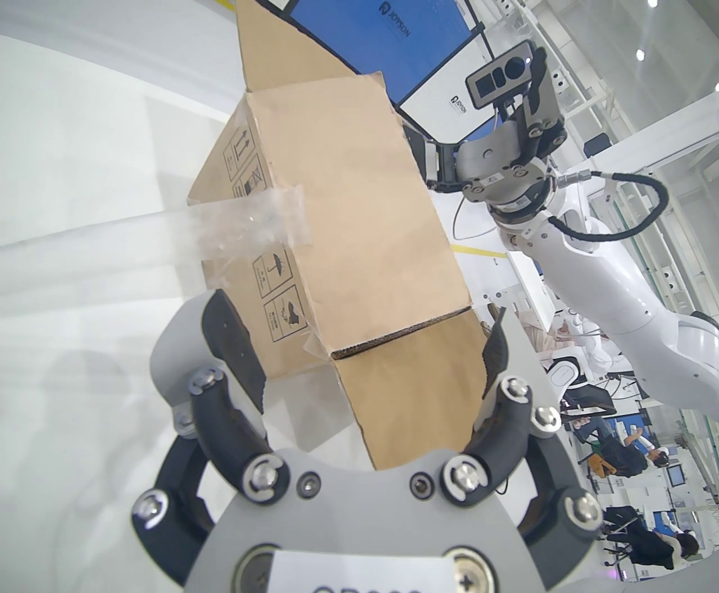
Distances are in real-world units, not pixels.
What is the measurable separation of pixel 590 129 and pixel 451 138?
3.74 meters

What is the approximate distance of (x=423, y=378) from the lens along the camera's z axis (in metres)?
0.25

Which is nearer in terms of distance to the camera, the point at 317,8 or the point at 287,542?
the point at 287,542

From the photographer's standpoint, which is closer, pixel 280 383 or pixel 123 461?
pixel 123 461

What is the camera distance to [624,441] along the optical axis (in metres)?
3.45

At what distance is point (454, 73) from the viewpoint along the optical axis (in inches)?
103.25

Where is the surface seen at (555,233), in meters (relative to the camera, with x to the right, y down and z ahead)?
(0.221, -0.073, 0.309)

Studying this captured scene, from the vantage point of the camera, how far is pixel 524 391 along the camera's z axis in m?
0.08

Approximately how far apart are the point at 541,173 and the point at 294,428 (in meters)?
0.37

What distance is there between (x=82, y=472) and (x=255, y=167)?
0.878 ft

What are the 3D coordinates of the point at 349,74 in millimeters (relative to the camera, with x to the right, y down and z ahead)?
(-24, -297, 347)

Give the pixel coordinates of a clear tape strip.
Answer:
(247,224)

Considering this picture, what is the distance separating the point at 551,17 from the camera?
14.413 ft

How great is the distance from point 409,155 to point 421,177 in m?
0.02

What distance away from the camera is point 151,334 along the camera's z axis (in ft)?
0.81

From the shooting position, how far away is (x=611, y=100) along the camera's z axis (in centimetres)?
447.1

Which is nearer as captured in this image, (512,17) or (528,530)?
(528,530)

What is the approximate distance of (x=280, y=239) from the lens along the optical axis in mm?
189
